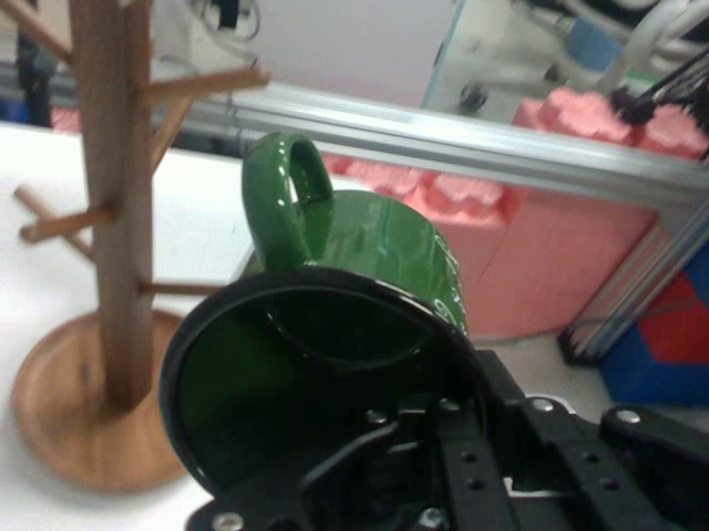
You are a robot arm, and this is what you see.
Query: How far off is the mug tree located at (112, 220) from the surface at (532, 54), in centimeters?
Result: 248.4
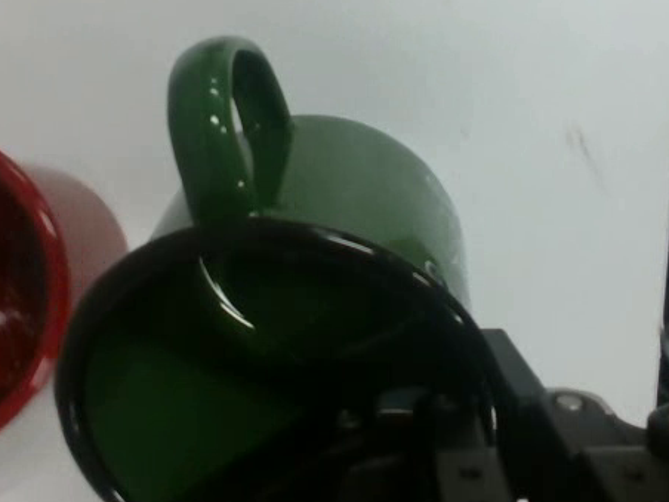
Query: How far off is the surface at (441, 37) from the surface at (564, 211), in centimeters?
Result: 8.3
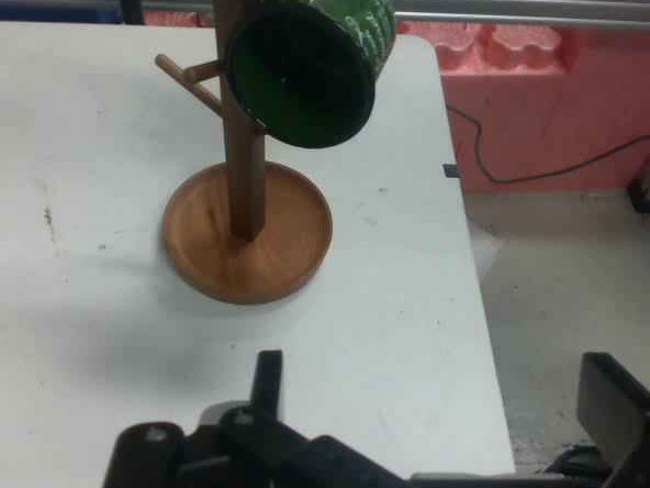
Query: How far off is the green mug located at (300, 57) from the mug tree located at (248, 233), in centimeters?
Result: 18.2
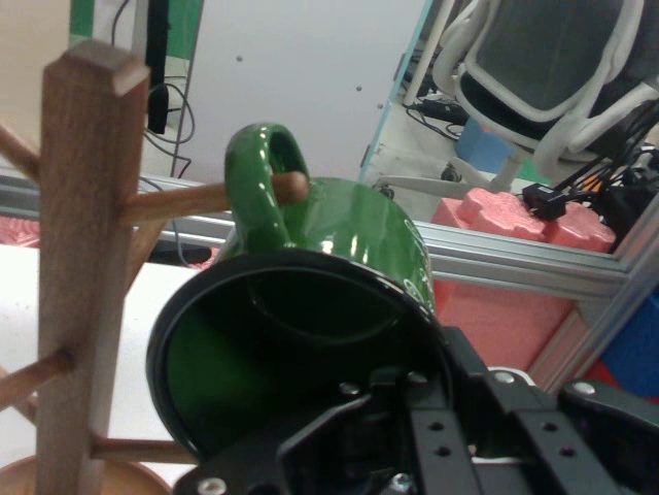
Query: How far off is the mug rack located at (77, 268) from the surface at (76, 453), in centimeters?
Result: 11.0
